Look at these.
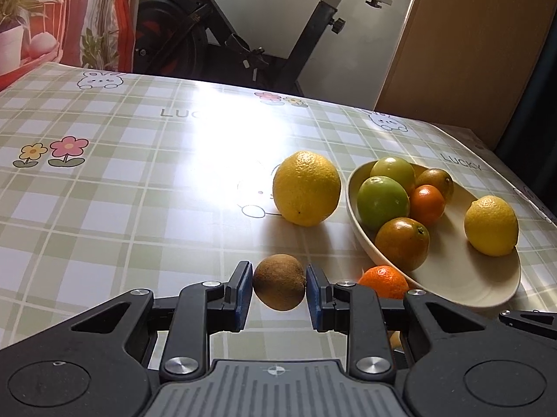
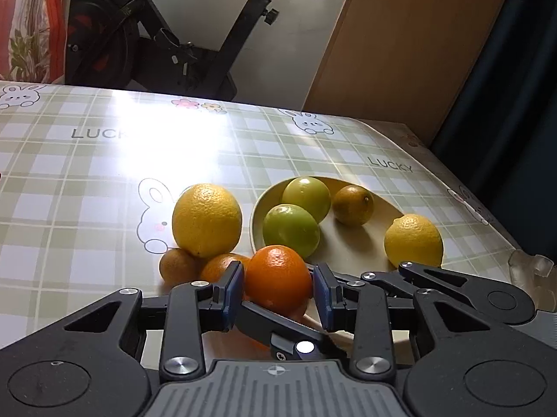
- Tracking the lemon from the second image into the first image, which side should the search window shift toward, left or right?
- Right
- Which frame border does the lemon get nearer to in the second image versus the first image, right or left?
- Left
